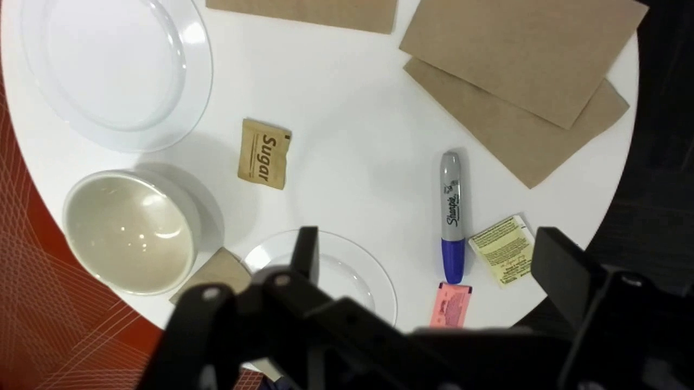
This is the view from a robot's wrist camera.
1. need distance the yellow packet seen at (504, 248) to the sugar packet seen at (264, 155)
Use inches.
10.1
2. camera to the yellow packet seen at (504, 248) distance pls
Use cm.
40.1
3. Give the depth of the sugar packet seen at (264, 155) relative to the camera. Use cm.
38.9
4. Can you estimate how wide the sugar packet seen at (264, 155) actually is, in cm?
4.6
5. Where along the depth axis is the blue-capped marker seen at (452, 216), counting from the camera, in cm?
38.4
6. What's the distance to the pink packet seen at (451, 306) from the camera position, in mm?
435
